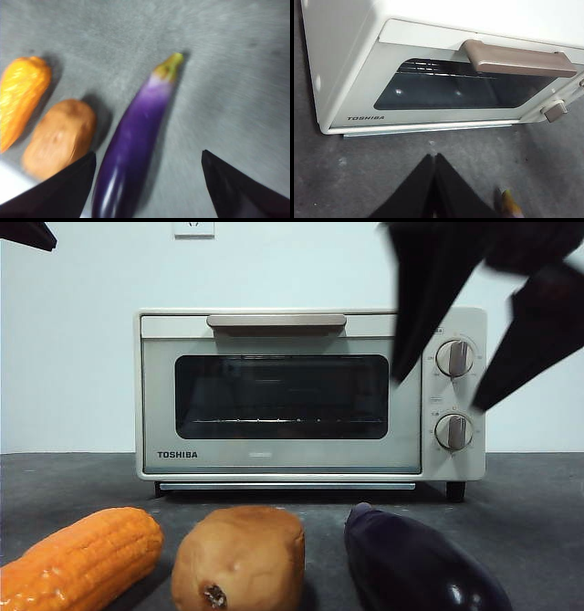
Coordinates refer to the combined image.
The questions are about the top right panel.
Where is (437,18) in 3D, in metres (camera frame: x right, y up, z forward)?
(-0.001, 0.067, 0.226)

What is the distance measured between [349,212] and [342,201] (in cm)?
1.4

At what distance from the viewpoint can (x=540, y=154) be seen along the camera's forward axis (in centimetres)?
53.2

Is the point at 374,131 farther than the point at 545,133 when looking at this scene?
No

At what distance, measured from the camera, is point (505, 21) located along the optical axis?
0.276m

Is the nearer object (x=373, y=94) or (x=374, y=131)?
(x=373, y=94)

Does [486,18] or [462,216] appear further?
[486,18]

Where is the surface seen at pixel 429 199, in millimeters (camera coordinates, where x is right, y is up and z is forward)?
(-3, -29, 103)

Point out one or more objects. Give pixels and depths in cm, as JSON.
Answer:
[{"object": "oven", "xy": [436, 6], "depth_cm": 23.4}]

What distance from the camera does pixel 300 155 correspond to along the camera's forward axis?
333 millimetres

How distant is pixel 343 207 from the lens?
12.90 inches

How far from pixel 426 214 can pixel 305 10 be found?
1.180ft

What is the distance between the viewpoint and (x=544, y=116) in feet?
1.698

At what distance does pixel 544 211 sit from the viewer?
1.525 feet

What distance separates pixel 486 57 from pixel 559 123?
0.410 metres

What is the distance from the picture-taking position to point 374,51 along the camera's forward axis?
0.235 metres

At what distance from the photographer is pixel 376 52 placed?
0.776 ft

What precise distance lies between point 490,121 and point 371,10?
29.5 cm
